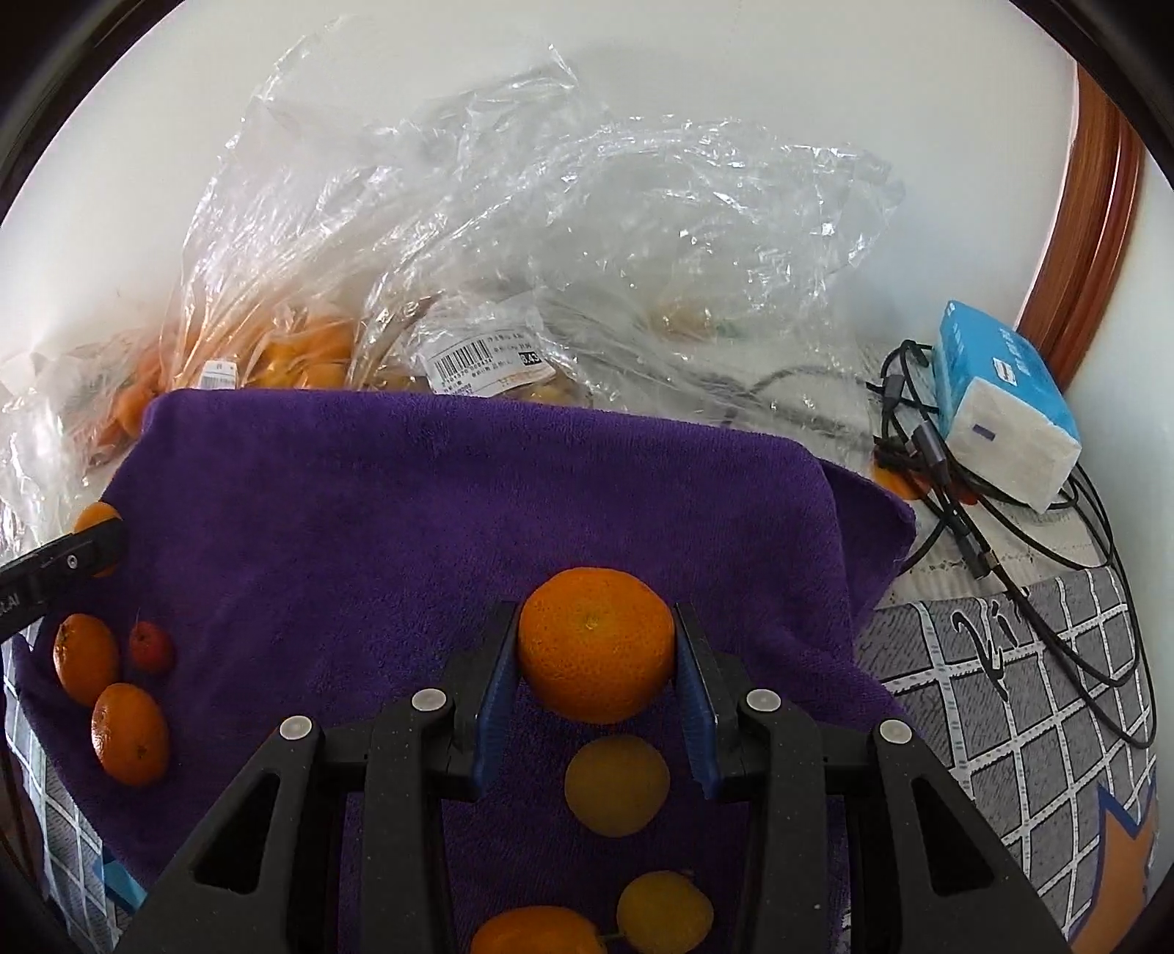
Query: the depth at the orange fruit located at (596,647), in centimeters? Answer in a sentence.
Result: Along the camera's viewing axis, the orange fruit located at (596,647) is 9.6 cm out.
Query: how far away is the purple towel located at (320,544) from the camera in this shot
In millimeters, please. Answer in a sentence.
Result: Along the camera's viewing axis, the purple towel located at (320,544) is 156 mm out.
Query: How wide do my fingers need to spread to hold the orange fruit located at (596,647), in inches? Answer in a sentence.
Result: The width across the orange fruit located at (596,647) works out to 1.4 in.
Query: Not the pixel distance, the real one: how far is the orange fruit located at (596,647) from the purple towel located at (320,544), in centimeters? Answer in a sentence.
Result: A straight line from the orange fruit located at (596,647) to the purple towel located at (320,544) would be 12.6 cm long.
